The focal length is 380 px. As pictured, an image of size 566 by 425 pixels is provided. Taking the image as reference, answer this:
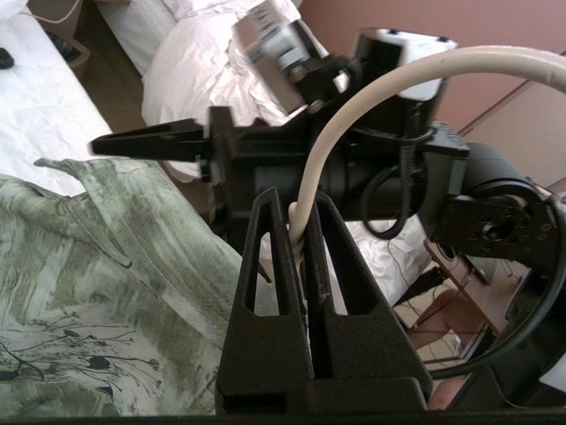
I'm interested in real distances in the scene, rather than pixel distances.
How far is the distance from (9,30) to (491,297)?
174.0 cm

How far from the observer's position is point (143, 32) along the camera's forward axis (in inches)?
61.20

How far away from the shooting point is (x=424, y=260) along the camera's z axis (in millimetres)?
1544

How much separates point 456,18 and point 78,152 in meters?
1.993

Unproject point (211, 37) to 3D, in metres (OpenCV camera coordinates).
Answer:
(-0.262, -0.635, 1.383)

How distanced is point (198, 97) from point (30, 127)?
1.910 ft

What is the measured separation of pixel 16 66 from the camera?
950mm

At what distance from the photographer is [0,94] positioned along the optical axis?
0.878 m

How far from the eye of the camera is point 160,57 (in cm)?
139.9

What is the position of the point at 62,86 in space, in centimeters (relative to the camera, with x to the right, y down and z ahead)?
(-60.2, -34.3, 100.4)

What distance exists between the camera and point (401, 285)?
4.841 ft

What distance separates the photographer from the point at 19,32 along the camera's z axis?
102.0 cm

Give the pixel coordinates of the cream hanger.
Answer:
(446, 61)

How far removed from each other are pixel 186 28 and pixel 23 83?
2.107 feet

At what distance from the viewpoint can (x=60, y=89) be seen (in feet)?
3.257
